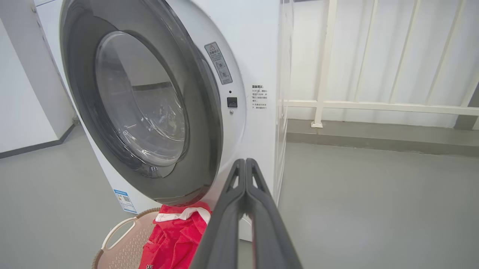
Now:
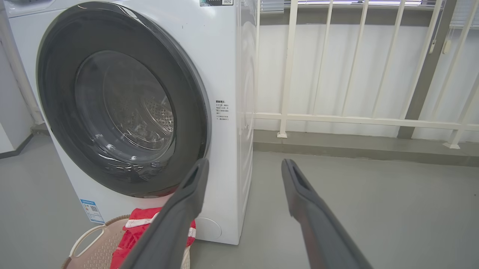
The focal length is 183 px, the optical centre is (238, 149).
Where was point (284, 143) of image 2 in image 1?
[320, 134]
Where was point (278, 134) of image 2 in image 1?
[312, 124]
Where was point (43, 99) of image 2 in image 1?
[72, 89]
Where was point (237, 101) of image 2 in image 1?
[277, 86]
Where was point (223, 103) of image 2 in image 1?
[261, 88]
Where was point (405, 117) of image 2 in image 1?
[468, 104]
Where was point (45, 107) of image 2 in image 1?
[74, 98]
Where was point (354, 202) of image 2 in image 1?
[404, 204]
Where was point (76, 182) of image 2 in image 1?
[109, 172]
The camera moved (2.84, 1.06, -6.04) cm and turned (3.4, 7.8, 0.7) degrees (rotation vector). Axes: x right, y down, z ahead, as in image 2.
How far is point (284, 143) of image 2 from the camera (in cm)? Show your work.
In image 1: (320, 134)
Lens distortion: small
Without the rotation = (320, 134) rotated by (-3.4, -7.8, -0.7) degrees = (291, 145)
Parallax in x = 291 - 284 = 7 px, too small to triangulate
Depth ≈ 130.1 cm
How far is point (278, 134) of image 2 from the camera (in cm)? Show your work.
In image 1: (312, 124)
Lens distortion: small
Without the rotation = (312, 124) rotated by (-3.4, -7.8, -0.7) degrees = (284, 135)
Parallax in x = 284 - 278 = 6 px, too small to triangulate
Depth ≈ 139.1 cm
